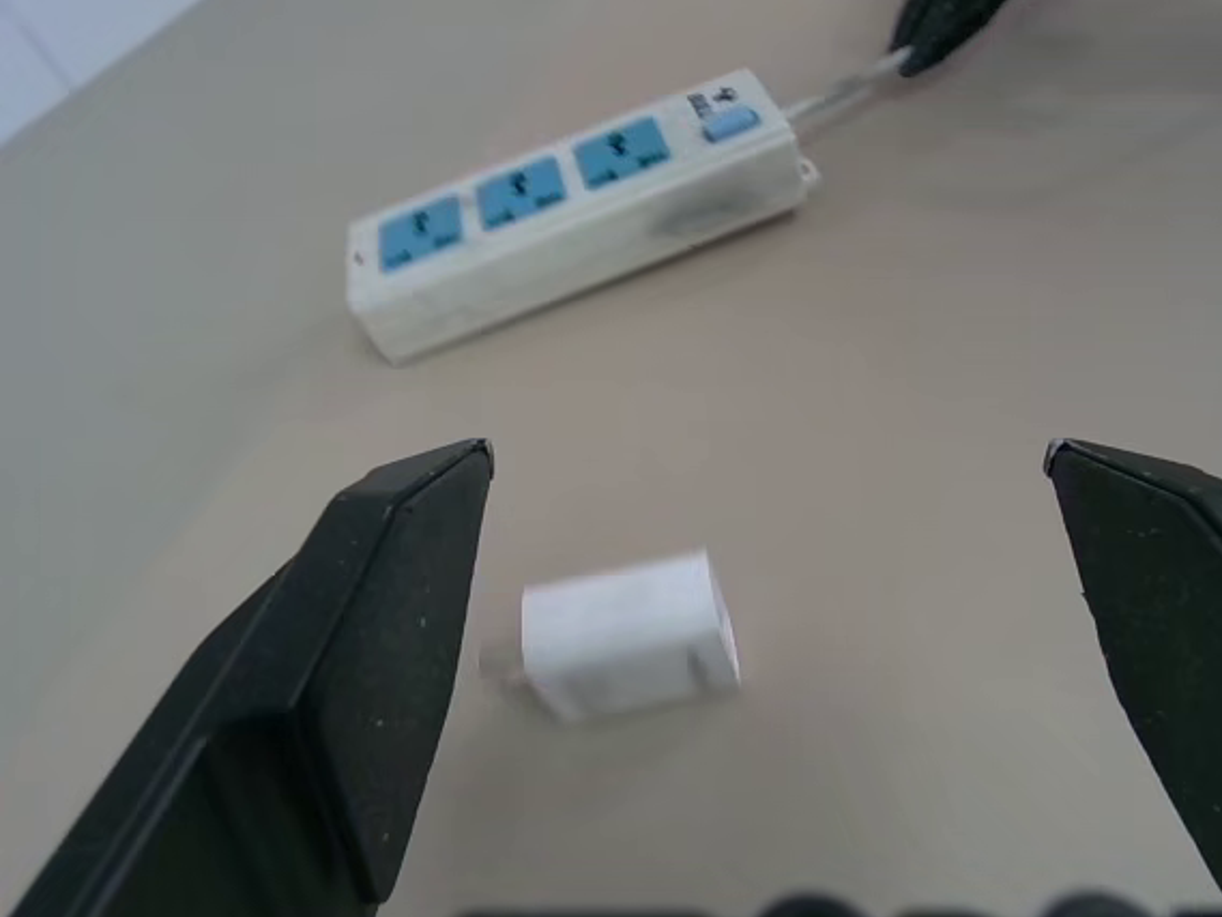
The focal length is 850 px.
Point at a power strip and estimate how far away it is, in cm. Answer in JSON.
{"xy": [679, 172], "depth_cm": 29.5}
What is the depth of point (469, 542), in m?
0.095
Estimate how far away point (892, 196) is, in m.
0.315
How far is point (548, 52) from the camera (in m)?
0.441
